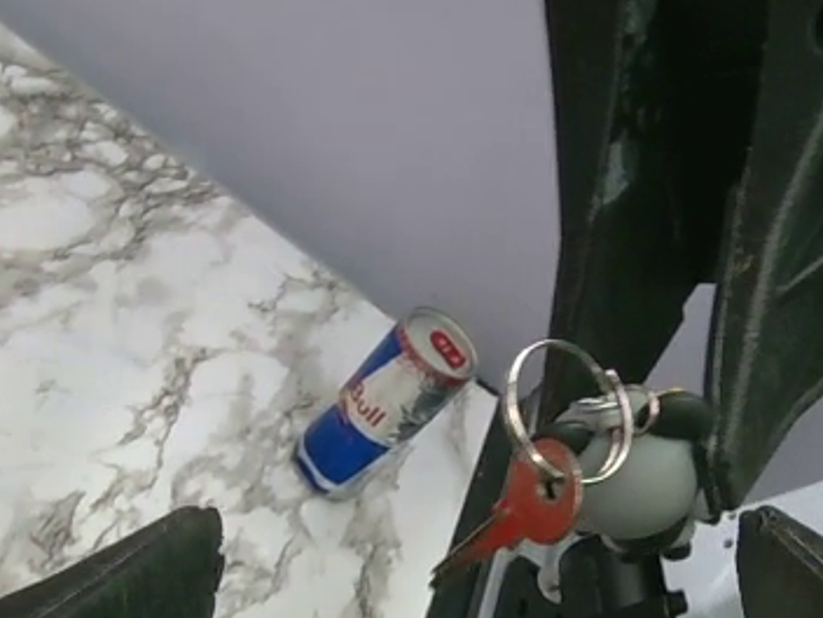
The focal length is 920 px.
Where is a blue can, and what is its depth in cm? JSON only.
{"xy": [422, 364], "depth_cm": 50.1}
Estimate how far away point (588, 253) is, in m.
0.17
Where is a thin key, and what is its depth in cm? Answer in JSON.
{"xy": [536, 509], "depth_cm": 14.0}
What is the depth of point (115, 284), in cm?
57.1
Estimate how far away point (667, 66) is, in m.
0.18
